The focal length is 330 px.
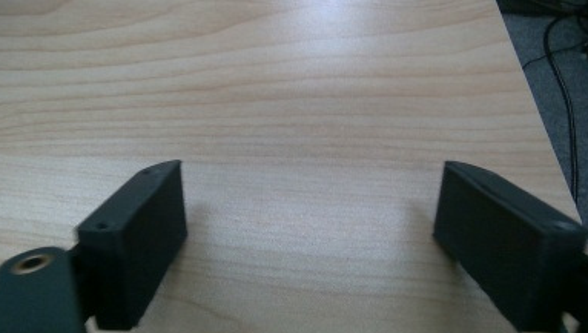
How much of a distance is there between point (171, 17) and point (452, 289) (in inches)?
6.04

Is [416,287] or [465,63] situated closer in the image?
[416,287]

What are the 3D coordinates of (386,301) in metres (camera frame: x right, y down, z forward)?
(0.026, 0.038, 0.096)

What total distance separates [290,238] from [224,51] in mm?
85

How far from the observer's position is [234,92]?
0.423ft

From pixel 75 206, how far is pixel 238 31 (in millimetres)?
95

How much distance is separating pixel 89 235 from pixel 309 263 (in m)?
0.060

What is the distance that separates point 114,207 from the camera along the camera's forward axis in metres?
0.066

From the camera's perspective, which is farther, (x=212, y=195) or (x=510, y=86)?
(x=510, y=86)

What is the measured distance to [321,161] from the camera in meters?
0.116

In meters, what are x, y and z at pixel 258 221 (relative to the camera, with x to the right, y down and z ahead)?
(-0.011, 0.017, 0.105)

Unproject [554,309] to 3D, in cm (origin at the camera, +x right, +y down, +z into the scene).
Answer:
(4.9, 2.7, 6.5)

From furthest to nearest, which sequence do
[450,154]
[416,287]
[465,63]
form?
[465,63], [450,154], [416,287]

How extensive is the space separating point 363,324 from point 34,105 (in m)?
0.140

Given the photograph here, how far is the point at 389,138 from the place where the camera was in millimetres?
121

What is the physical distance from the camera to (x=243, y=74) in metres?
0.134

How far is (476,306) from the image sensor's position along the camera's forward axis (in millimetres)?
96

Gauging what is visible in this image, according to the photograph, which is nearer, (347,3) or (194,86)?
(194,86)

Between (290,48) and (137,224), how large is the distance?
10.3cm

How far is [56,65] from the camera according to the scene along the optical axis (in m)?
0.133

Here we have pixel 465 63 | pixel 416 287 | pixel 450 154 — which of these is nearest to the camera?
pixel 416 287

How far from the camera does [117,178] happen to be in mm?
111

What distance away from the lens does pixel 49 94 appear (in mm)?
126
